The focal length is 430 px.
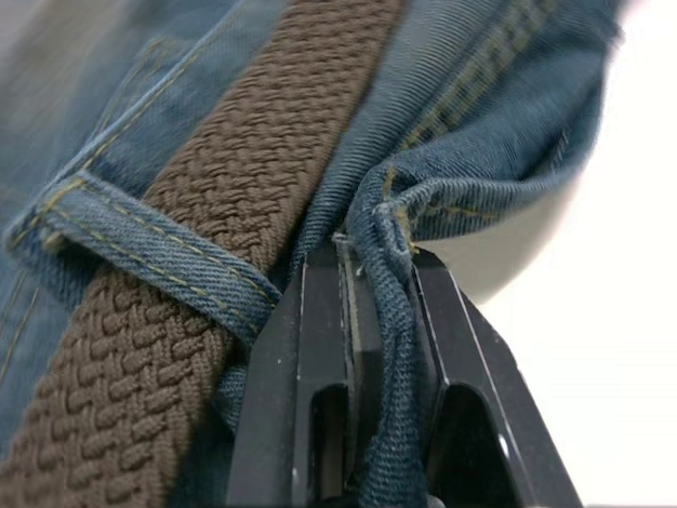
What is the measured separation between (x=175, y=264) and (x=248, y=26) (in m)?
0.081

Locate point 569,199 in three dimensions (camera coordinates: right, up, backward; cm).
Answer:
(7.0, 1.7, -12.9)

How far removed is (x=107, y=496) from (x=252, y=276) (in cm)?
4.1

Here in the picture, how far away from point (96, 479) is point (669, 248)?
0.150 m

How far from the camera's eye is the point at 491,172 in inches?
3.84

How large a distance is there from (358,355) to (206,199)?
0.049 meters

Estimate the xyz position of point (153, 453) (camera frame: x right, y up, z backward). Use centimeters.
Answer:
(-2.9, -3.1, -6.6)

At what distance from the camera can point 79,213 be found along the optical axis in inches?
3.16

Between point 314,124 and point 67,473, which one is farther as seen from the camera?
point 314,124

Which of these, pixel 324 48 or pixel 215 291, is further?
pixel 324 48

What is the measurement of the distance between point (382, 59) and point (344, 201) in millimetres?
40

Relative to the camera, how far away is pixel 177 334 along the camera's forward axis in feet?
0.252

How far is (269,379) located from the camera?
5.8 cm

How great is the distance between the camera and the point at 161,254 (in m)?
0.079

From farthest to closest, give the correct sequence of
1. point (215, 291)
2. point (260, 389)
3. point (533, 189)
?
1. point (533, 189)
2. point (215, 291)
3. point (260, 389)

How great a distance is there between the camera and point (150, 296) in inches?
3.19

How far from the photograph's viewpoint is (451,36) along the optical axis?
0.108m

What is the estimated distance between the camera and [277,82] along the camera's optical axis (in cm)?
10.4

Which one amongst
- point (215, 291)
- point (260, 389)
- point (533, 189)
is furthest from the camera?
point (533, 189)

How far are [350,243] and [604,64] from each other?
0.102 m

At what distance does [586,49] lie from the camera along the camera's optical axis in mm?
119

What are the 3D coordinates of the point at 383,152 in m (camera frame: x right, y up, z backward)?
(0.010, 0.023, -0.098)

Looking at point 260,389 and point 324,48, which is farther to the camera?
point 324,48
